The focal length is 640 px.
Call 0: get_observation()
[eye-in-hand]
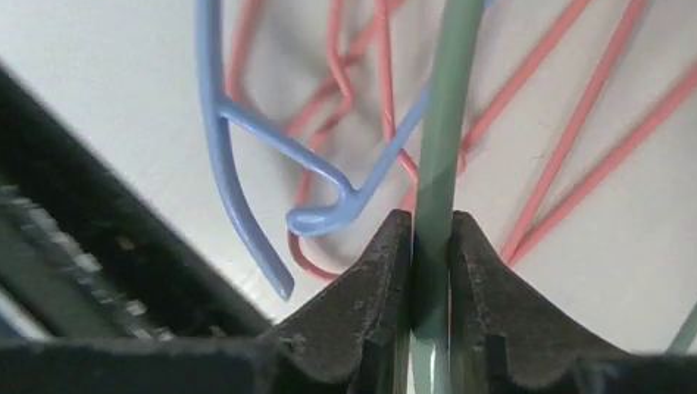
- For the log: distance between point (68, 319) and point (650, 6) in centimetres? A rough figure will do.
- Approx. 28 centimetres
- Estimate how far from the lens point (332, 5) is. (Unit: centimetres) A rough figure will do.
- Approx. 23 centimetres
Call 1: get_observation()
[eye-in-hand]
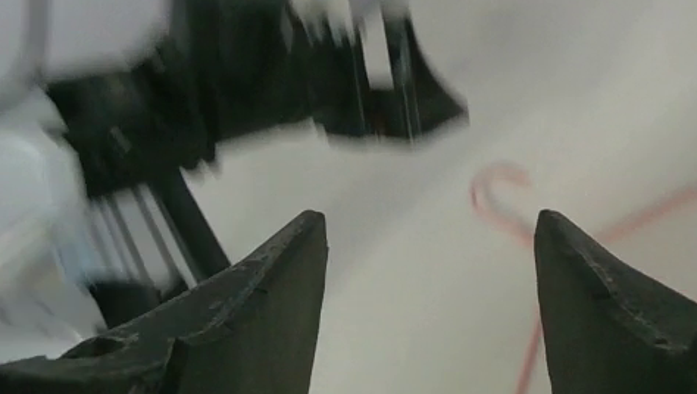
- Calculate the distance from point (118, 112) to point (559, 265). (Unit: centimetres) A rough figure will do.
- Approx. 33 centimetres
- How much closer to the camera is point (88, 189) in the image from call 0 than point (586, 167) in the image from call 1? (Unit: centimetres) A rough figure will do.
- 28 centimetres
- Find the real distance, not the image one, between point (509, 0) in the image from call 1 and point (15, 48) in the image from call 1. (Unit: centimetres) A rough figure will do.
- Approx. 52 centimetres
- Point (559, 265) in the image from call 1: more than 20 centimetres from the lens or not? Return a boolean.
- False
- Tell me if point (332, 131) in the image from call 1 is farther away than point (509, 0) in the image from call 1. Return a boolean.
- False
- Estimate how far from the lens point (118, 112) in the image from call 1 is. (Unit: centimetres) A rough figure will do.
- Approx. 39 centimetres
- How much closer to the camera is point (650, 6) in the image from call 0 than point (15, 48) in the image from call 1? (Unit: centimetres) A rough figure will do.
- 48 centimetres
